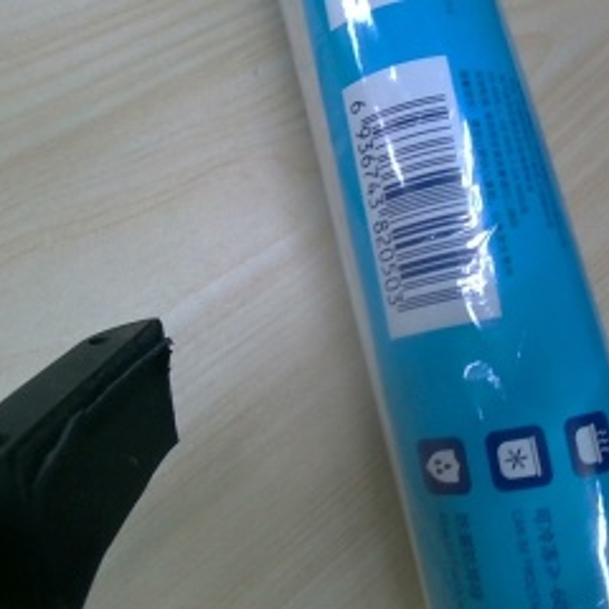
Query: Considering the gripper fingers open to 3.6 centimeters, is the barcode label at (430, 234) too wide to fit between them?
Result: No
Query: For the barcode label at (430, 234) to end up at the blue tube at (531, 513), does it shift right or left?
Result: Right
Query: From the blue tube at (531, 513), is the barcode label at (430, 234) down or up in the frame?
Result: Up
